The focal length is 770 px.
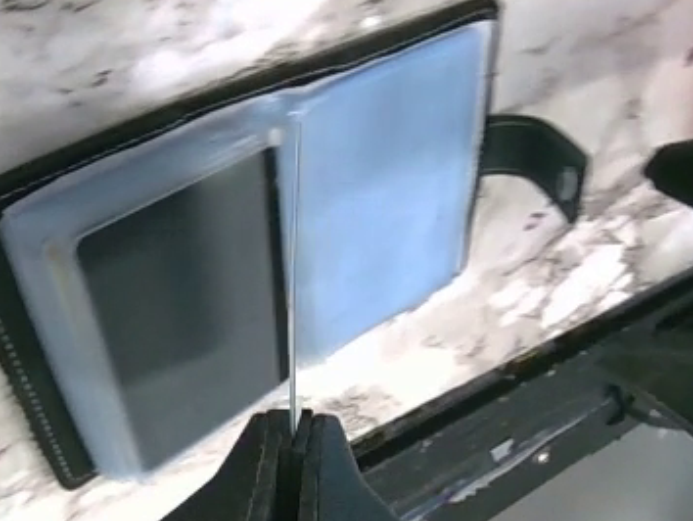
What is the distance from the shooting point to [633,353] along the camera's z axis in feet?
0.609

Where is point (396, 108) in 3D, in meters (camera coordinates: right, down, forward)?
(0.013, -0.040, 0.211)

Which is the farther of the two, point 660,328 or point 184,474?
point 660,328

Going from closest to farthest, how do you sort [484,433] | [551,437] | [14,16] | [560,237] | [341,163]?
[14,16]
[341,163]
[560,237]
[484,433]
[551,437]

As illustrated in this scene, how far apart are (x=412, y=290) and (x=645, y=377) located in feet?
0.311

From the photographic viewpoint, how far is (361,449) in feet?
1.090

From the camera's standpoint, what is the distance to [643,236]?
37.9 cm

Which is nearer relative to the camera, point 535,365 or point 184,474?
point 184,474

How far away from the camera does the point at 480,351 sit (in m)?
0.343

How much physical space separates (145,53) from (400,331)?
0.157 metres

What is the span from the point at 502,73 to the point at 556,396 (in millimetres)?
240

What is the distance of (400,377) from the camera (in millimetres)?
312

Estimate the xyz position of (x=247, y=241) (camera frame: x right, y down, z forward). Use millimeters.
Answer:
(-25, -4, 194)

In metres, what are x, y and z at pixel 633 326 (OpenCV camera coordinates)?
(0.167, 0.039, 0.447)

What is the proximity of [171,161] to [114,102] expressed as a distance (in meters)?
0.017

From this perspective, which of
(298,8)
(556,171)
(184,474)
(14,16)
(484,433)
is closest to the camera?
(14,16)

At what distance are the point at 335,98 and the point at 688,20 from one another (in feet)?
0.560

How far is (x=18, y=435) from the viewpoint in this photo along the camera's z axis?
0.202 meters

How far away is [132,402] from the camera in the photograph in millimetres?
197

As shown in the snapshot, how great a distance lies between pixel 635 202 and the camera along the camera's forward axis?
0.353m

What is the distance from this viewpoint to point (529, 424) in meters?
0.427

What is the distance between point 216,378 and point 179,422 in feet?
0.053
